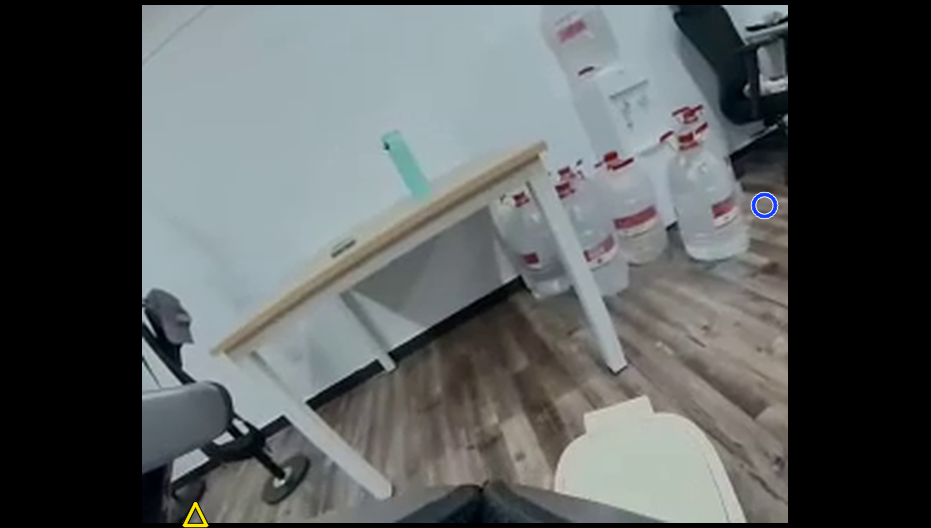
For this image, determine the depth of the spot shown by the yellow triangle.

about 5.4 feet

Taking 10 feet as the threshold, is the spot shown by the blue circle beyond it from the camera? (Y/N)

N

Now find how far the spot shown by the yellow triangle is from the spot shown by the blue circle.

about 12.6 feet

